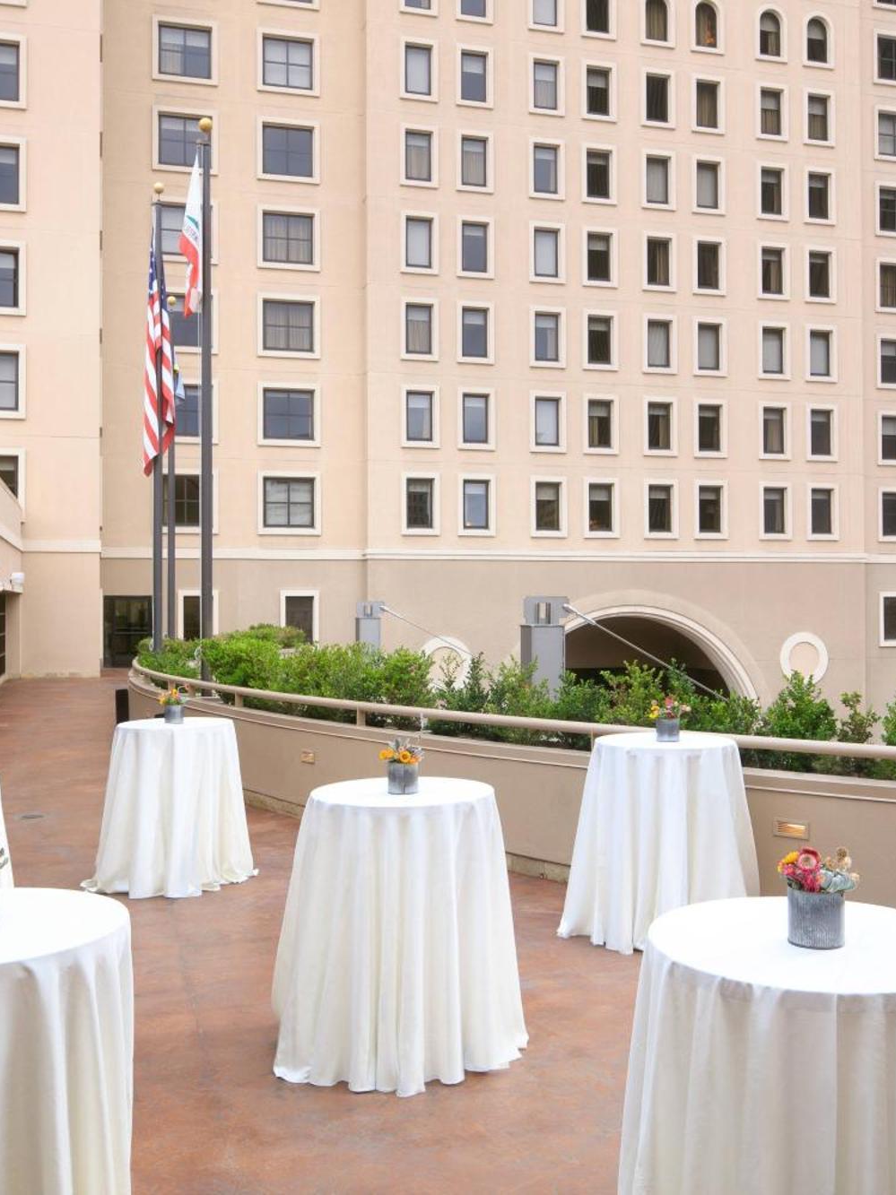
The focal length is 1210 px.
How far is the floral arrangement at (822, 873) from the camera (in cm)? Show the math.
Endpoints: (779, 873), (857, 875)
Actual size ≈ 25.4 cm
Apparent size = √((857 − 779)² + (875 − 873)²) = 78 px
Distance = focal length × actual size ÷ apparent size = 1210 × 25.4 ÷ 78 = 394.0 cm
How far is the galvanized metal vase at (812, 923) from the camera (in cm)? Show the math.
Endpoints: (815, 892), (815, 950)
Actual size ≈ 18.6 cm
Apparent size = 950 − 892 = 58 px
Distance = focal length × actual size ÷ apparent size = 1210 × 18.6 ÷ 58 = 388.0 cm
